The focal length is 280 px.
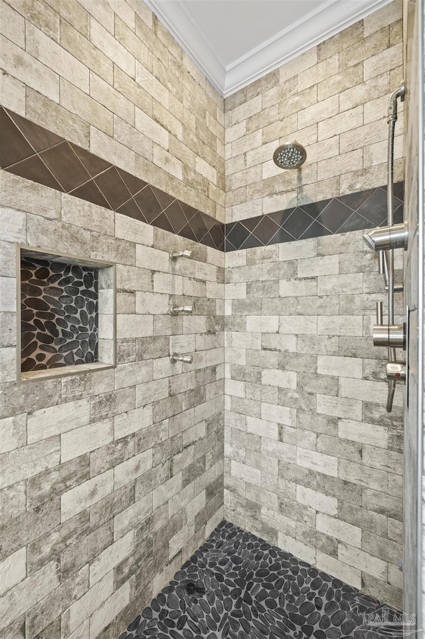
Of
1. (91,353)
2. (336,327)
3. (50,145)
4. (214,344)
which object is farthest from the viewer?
(214,344)

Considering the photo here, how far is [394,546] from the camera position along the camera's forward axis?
1.44m

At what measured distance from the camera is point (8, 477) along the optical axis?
0.95 m

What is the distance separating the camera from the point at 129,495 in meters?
1.36

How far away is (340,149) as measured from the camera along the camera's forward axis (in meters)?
1.64

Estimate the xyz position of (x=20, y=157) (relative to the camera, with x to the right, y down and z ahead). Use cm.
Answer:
(-67, -56, 98)

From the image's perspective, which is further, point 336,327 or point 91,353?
point 336,327

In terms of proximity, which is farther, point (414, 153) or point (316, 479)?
point (316, 479)

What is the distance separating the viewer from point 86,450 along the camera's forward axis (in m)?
1.18

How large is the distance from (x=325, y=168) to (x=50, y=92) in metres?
1.44

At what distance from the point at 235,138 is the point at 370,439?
215cm

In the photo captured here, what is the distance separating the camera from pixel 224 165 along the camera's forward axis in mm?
2115

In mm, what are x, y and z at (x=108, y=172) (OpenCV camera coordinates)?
(-471, -665, 1276)

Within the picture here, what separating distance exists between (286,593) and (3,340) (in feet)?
6.17

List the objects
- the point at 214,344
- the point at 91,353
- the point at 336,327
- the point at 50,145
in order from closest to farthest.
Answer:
the point at 50,145 → the point at 91,353 → the point at 336,327 → the point at 214,344

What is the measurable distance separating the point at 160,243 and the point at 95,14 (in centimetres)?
98

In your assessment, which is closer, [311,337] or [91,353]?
[91,353]

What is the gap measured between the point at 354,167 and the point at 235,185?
2.66 ft

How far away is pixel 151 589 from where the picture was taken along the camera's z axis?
1464 mm

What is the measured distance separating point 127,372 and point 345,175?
162 centimetres

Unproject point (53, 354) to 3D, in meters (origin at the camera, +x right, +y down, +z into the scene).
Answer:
(-0.68, 0.15, 1.20)

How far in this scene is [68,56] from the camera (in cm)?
112

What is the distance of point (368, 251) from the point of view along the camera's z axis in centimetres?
152
